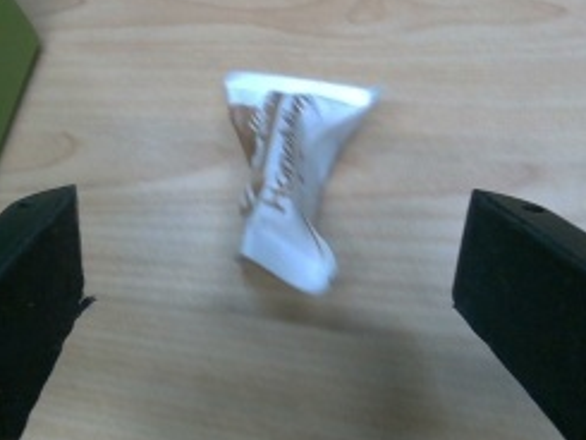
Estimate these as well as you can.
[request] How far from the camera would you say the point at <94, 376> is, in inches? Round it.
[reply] Roughly 5 in from the viewpoint.
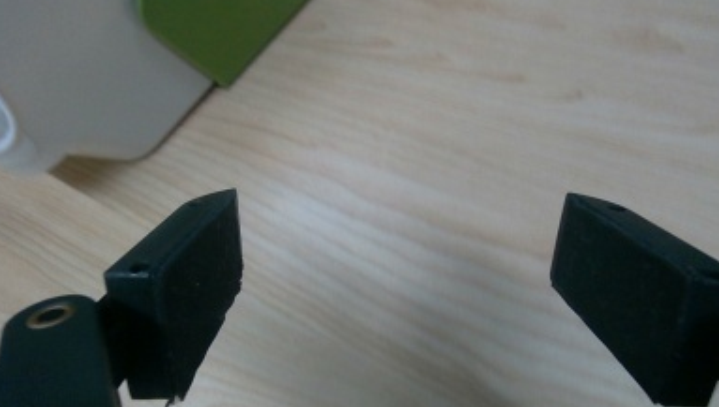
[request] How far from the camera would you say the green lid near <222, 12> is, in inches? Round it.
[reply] Roughly 9 in from the viewpoint.
